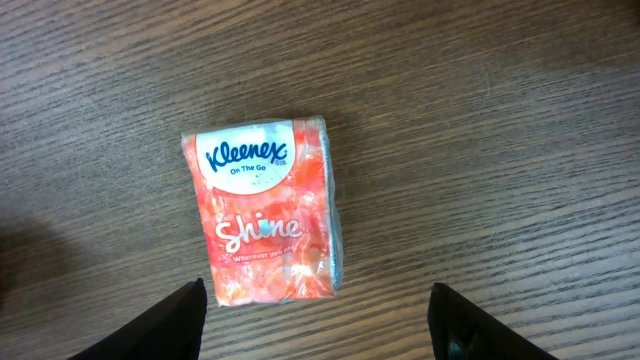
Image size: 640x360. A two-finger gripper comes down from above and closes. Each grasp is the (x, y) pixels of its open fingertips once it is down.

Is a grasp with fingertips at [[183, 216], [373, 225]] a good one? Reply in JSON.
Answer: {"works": true}

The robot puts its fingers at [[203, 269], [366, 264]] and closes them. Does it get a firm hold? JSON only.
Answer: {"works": true}

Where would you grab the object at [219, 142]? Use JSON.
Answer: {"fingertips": [[192, 214], [363, 194]]}

